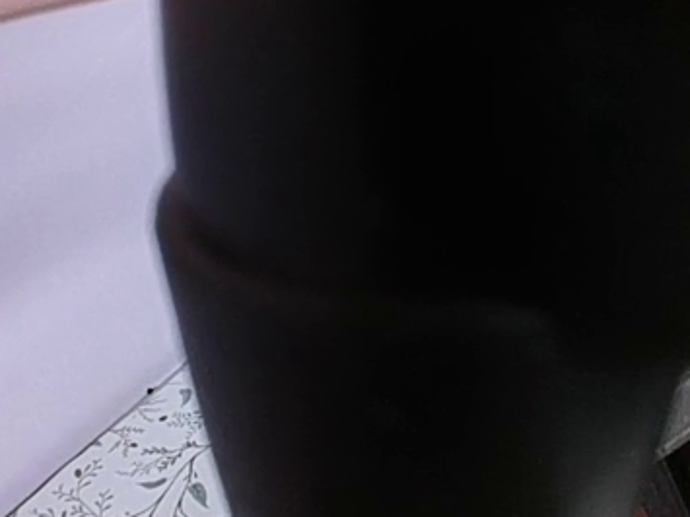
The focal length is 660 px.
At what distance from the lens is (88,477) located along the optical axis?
561 mm

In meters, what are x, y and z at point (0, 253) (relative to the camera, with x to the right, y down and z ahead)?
(-0.282, 0.001, 0.496)

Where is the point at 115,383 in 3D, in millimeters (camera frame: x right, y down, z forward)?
(-232, 127, 637)

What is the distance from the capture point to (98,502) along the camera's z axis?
1.758ft

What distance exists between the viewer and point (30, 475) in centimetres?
55.1

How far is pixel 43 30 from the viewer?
19.04 inches

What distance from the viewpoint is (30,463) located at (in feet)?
1.804

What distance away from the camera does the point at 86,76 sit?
535mm

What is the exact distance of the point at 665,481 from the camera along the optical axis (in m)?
0.195

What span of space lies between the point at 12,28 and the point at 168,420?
1.258 feet

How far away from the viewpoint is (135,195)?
618mm

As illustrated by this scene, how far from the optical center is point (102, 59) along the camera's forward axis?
54.6 centimetres

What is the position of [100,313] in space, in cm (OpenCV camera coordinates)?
(-23.5, 5.5, 60.8)
